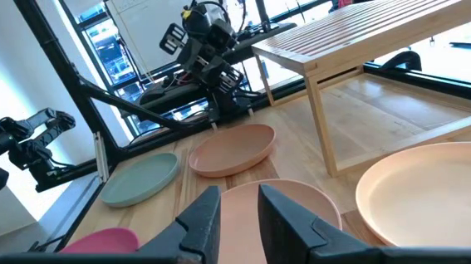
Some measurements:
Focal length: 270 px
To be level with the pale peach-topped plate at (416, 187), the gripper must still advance 179 mm.
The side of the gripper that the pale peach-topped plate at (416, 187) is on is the right.
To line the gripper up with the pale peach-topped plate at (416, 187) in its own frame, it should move 224 mm right and 93 mm down.
